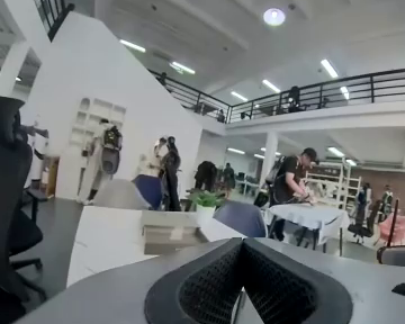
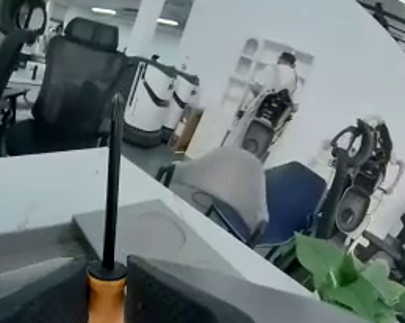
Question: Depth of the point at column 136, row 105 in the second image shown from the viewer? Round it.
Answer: Around 2.6 meters

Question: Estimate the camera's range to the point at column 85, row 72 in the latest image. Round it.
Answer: Around 1.2 meters

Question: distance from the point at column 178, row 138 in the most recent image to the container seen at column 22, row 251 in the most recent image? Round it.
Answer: Around 3.0 meters

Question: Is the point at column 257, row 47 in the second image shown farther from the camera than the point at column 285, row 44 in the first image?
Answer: No

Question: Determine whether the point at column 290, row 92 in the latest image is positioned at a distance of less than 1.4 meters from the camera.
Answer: No

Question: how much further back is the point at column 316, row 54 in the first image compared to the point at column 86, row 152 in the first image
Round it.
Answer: Around 0.7 meters

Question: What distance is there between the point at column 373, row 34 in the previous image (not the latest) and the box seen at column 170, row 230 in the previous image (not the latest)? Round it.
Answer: Around 5.9 meters

